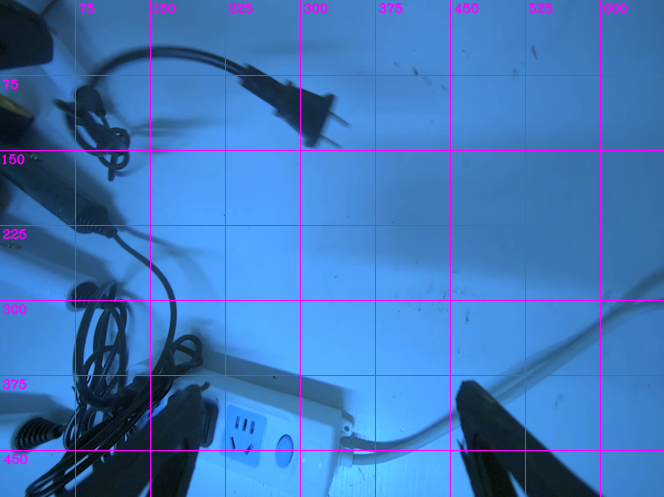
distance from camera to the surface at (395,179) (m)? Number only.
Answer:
0.245
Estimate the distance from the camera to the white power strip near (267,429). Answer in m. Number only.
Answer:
0.207
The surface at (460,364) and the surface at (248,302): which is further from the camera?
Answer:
surface at (248,302)
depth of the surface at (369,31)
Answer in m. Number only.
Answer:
0.269
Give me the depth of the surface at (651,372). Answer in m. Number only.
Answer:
0.197
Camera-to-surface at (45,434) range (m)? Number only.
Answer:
0.256
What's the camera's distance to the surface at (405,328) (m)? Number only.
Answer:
0.227
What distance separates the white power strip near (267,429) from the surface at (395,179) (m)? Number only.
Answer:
0.213
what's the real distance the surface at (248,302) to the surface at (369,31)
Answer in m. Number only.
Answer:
0.267
